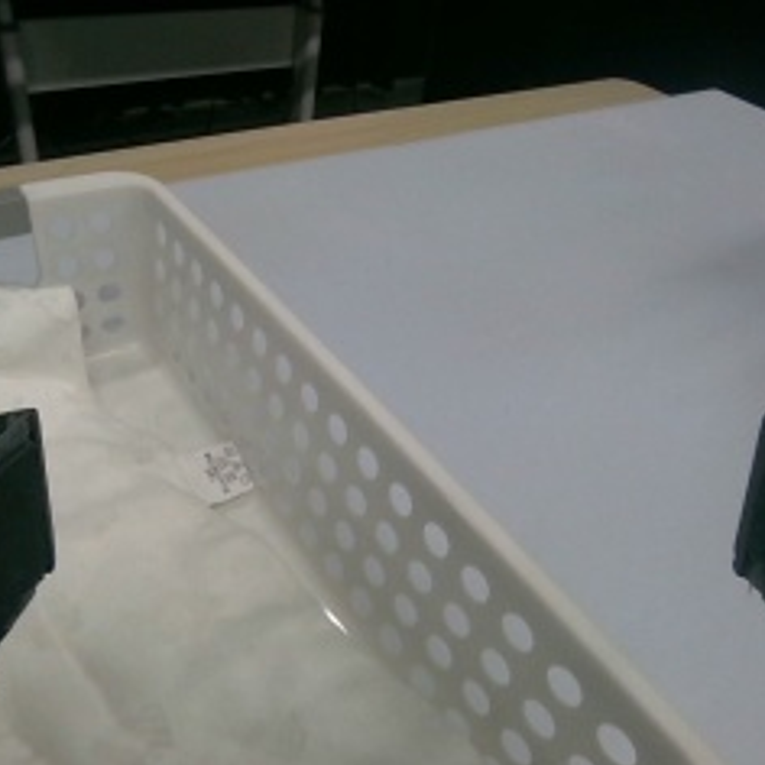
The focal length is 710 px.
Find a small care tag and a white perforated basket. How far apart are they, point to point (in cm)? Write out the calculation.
Small care tag: at (212, 468), depth ~ 24.6 cm
White perforated basket: at (432, 588), depth ~ 17.7 cm
Gap in the image plane ~ 7.1 cm
Depth gap = 24.6 - 17.7 = 6.9 cm
Distance = sqrt(gap in the image plane**2 + depth gap**2) = sqrt(7.1**2 + 6.9**2) = 9.9 cm
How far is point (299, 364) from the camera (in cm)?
20.3
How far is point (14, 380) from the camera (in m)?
0.247
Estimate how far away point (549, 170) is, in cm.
49.4
